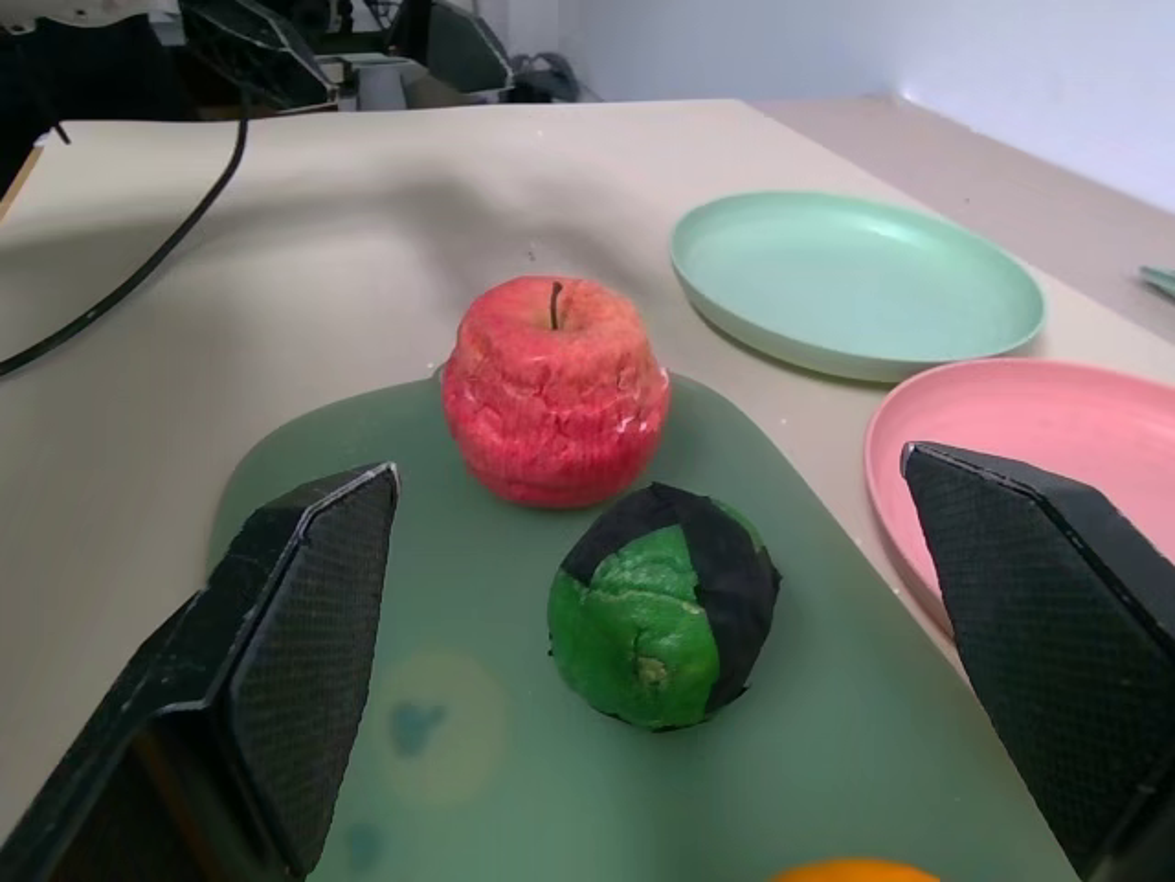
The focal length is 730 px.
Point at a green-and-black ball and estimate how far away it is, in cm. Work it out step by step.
Location: (667, 588)
Edge pixels: (615, 715), (706, 499)
Size in pixels = √((706 - 615)² + (715 - 499)²) = 234 px
Actual size ≈ 6.2 cm
Depth = focal length · actual size / size in pixels = 730 · 6.2 / 234 = 19.3 cm
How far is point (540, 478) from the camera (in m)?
0.238
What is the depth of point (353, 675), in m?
0.082
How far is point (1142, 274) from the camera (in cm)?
45.3
